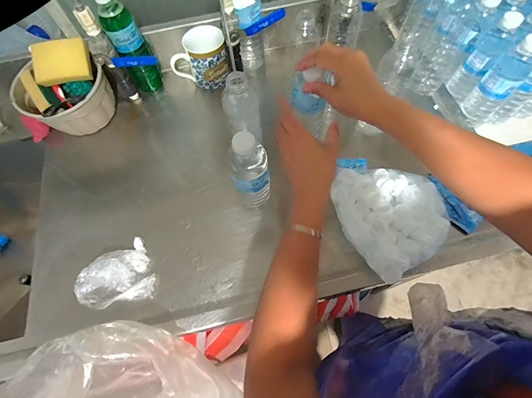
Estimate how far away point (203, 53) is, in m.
0.606
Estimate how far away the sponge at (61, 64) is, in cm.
57.4
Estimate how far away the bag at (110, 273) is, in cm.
50.6
